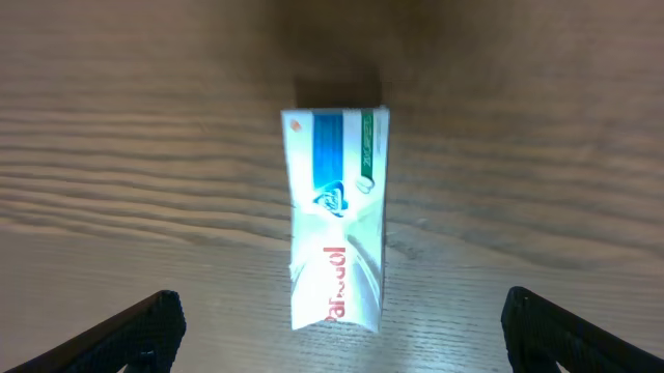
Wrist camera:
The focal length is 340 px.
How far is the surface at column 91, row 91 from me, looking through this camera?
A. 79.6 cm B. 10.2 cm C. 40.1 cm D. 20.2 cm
D. 20.2 cm
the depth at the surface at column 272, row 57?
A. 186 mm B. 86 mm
A. 186 mm
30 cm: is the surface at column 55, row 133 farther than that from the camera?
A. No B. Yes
A. No
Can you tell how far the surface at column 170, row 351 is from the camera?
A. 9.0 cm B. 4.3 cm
A. 9.0 cm
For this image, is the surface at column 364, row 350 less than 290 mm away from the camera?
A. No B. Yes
B. Yes
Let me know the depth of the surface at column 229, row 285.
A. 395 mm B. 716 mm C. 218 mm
C. 218 mm
